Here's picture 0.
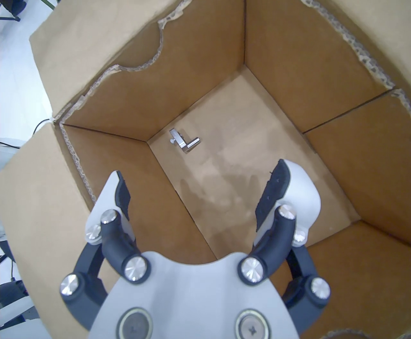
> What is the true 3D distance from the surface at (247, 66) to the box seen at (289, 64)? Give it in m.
approx. 0.105 m
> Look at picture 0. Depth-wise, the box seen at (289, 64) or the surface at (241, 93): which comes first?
the box seen at (289, 64)
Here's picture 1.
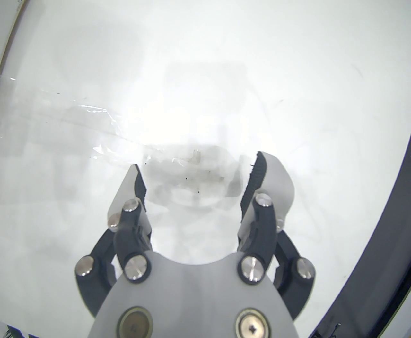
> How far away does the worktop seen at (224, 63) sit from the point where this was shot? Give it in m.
approx. 0.124 m
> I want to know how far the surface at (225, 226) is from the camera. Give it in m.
approx. 0.151 m
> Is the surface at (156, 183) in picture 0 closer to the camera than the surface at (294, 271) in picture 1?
nope
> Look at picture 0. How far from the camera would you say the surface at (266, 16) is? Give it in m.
approx. 0.131 m
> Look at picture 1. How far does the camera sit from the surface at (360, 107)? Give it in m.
approx. 0.136 m
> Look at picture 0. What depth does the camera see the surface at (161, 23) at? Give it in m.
approx. 0.120 m
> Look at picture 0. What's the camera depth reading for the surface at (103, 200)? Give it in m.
approx. 0.090 m
